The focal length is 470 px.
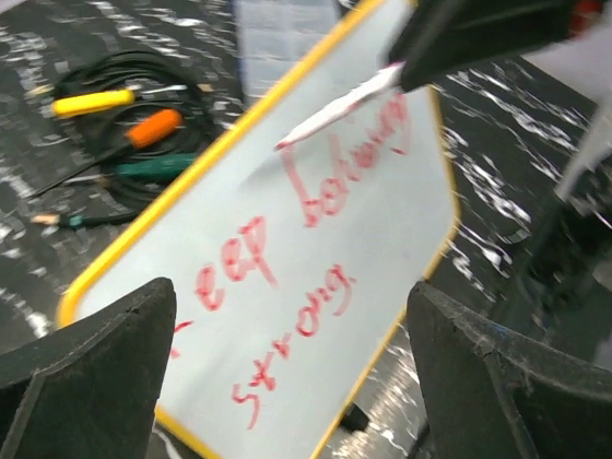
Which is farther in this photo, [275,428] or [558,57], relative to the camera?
[558,57]

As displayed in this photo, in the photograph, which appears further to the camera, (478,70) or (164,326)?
(478,70)

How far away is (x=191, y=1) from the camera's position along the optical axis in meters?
0.658

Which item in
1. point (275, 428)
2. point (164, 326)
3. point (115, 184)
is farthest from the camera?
point (115, 184)

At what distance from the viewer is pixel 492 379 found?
0.085m

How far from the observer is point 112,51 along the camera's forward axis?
0.590 m

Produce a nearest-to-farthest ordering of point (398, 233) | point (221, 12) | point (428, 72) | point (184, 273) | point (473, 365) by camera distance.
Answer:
point (473, 365), point (428, 72), point (184, 273), point (398, 233), point (221, 12)

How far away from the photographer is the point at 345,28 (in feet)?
1.074

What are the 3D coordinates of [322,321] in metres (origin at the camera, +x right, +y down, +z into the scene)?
(0.013, 0.073, 0.372)

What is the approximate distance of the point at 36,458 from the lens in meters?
0.069

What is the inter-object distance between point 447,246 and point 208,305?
35.3 cm

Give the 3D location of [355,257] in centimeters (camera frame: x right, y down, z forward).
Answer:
(4.1, 2.3, 39.0)

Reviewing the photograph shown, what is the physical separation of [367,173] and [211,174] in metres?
0.154

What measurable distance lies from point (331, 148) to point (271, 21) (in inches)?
13.85

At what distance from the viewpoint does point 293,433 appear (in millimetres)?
373

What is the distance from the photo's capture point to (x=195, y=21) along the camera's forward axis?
642mm

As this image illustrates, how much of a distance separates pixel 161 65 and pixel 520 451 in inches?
23.62

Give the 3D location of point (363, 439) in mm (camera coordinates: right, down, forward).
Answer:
(53, 196, 439)

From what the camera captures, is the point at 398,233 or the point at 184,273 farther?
the point at 398,233

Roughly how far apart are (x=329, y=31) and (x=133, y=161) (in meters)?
0.307

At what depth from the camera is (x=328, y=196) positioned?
1.135ft

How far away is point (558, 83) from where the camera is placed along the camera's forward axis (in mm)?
721

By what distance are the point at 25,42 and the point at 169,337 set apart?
59.6 cm
